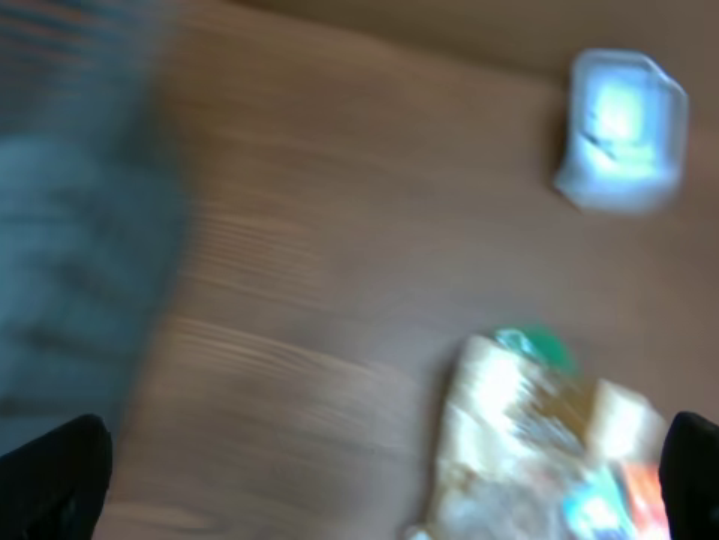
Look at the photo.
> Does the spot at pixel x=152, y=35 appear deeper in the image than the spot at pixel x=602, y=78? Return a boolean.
true
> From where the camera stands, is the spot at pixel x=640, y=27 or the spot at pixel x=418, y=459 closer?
spot at pixel x=418, y=459
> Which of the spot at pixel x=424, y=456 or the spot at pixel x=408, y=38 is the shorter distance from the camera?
spot at pixel x=424, y=456
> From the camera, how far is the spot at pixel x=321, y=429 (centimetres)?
44.5
